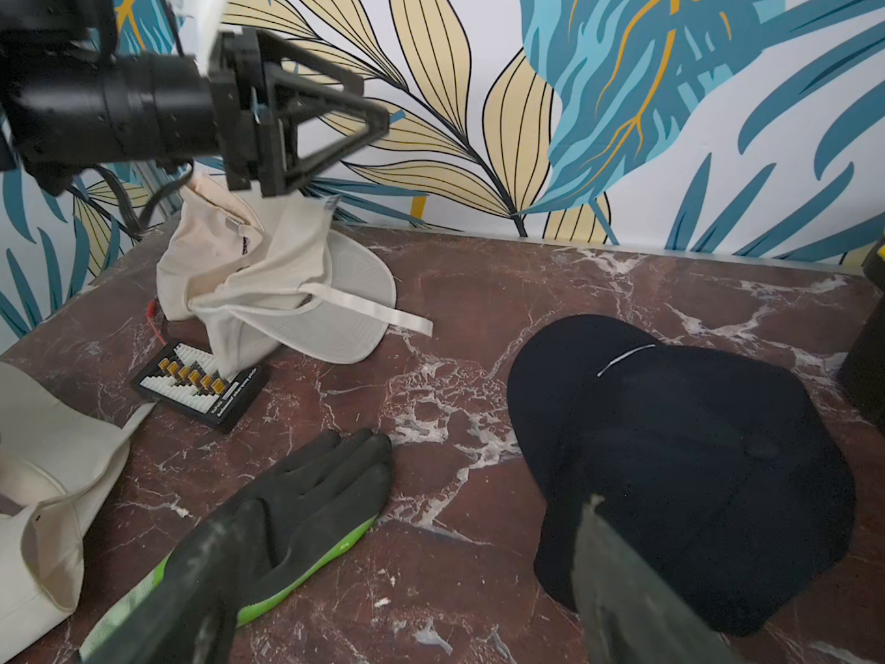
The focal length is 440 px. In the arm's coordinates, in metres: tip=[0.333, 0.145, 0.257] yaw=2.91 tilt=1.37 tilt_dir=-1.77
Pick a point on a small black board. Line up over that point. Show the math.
Small black board: at (202, 383)
Going straight down, the gripper lands: below the image
Offset right in the image ≈ -0.258 m
Offset up in the image ≈ 0.260 m
Image right, in the arm's axes = (cos(yaw), sin(yaw)) = (cos(2.91), sin(2.91)) = (-0.973, 0.230)
Image up, in the arm's axes = (-sin(yaw), cos(yaw)) = (-0.230, -0.973)
Move = offset right × image right + offset up × image up = -0.258 × (-0.973, 0.230) + 0.260 × (-0.230, -0.973) = (0.191, -0.312) m
New position = tip + move = (0.333, 0.145) + (0.191, -0.312) = (0.524, -0.167) m
Length of the move = √(0.191² + (-0.312)²) = 0.366 m
Lined up before the move (within 0.02 m)? 0.366 ≥ 0.02, so no
